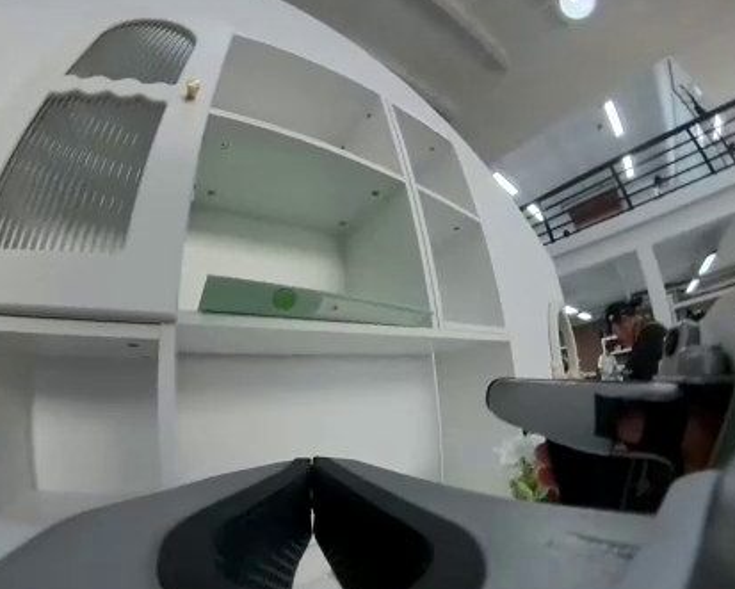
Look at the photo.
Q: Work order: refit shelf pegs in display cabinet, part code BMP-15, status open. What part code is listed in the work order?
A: BMP-15
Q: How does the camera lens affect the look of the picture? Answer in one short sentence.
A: The wide-angle lens makes straight edges look curved, and the image is a little soft.
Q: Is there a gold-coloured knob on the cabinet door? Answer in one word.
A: Yes
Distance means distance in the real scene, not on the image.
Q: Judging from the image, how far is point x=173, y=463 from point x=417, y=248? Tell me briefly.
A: About 49.4 centimeters.
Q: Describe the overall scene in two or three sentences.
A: A white wall cabinet with open shelves and a ribbed-glass door fills the left and middle of the view, with a flat pale green item on one shelf. Dark gripper jaws reach in from the bottom edge. On the right there is a person in dark clothing, some white flowers and an upper level with a black railing.
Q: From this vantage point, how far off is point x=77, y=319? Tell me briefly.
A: About 16.2 centimeters.
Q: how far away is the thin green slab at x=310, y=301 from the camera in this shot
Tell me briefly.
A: Close to 29.4 centimeters.
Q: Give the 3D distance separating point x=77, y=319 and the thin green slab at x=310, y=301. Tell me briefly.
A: 24.2 centimeters or so.
